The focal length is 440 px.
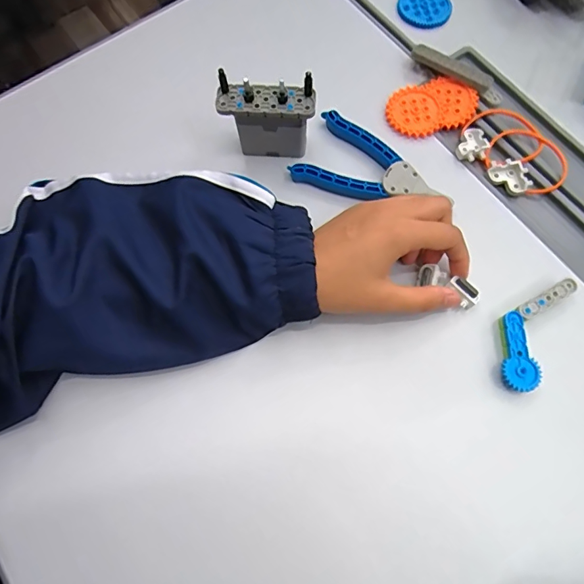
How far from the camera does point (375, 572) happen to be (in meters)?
0.286

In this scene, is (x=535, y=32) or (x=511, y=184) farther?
(x=535, y=32)

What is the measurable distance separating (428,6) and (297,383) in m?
0.376

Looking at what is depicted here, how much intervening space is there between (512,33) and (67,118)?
447 mm

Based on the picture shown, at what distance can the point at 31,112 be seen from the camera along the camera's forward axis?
0.428 m

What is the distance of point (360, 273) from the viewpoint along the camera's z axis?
0.959ft

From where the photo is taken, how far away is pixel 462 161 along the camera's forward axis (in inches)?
14.71

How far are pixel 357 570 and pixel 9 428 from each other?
25.9 centimetres

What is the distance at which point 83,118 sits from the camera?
46.1cm

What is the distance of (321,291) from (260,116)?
0.143 m

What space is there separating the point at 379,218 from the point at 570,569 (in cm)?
25.4

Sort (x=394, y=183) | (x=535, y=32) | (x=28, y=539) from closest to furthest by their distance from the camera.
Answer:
(x=28, y=539) < (x=394, y=183) < (x=535, y=32)

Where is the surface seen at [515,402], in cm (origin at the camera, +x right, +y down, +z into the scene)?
(15.8, 7.8, 31.2)

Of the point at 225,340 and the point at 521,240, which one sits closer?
the point at 225,340

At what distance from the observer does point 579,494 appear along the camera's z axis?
291 mm

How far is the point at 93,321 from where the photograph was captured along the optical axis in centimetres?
28.3

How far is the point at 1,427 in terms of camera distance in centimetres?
30.2

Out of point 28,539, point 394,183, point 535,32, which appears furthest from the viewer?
point 535,32

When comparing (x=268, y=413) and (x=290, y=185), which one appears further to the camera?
(x=290, y=185)

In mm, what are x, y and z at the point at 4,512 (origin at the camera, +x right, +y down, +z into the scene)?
(-189, 145, 291)

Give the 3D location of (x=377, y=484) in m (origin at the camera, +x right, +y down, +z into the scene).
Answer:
(0.058, 0.131, 0.300)

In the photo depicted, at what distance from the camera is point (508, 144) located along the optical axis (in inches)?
14.65

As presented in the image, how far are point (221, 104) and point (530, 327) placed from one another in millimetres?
284
